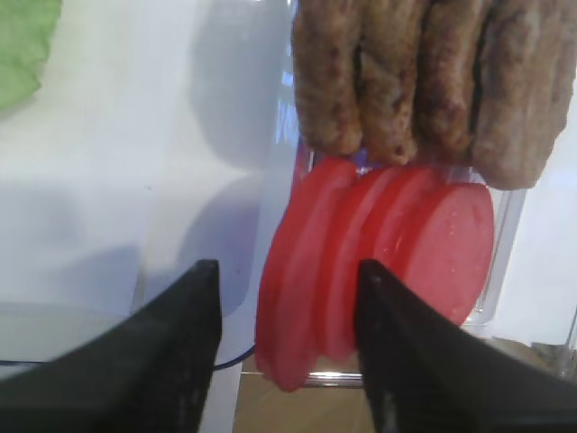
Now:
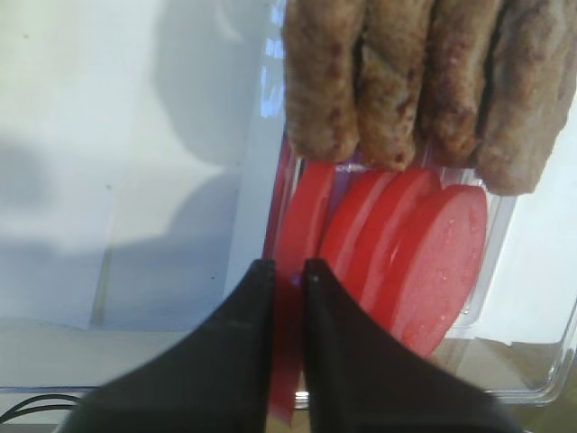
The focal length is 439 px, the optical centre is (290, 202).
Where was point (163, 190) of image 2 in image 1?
[195, 191]
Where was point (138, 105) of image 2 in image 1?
[174, 117]
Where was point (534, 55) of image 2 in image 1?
[513, 57]
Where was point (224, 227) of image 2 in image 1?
[249, 225]
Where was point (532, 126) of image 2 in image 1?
[519, 121]
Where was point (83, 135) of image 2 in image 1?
[127, 143]
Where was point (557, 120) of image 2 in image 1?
[554, 122]
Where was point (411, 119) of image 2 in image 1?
[407, 115]
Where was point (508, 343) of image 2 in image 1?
[528, 343]
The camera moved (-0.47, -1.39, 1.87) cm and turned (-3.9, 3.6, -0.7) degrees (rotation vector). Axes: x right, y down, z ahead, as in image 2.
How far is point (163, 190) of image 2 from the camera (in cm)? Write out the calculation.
Match in image 1: (195, 191)
Lens distortion: small
Without the rotation = (195, 191) rotated by (3.9, -3.6, 0.7) degrees = (166, 159)
Disparity in y = 159 - 190 = -31 px
Pixels from centre = 159 - 202 = -43 px
Depth = (focal length * move down - pixels from centre * move ahead) / disparity = (439 * (-1.39) - (-43) * 1.87) / (-31) = (-610.21 - (-80.41)) / (-31) = -529.8 / (-31) = 17.1 cm
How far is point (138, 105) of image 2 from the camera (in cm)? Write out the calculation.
Match in image 1: (174, 117)
Lens distortion: small
Without the rotation = (174, 117) rotated by (3.9, -3.6, 0.7) degrees = (143, 82)
Disparity in y = 82 - 105 = -23 px
Pixels from centre = 82 - 202 = -120 px
Depth = (focal length * move down - pixels from centre * move ahead) / disparity = (439 * (-1.39) - (-120) * 1.87) / (-23) = (-610.21 - (-224.4)) / (-23) = -385.81 / (-23) = 16.8 cm
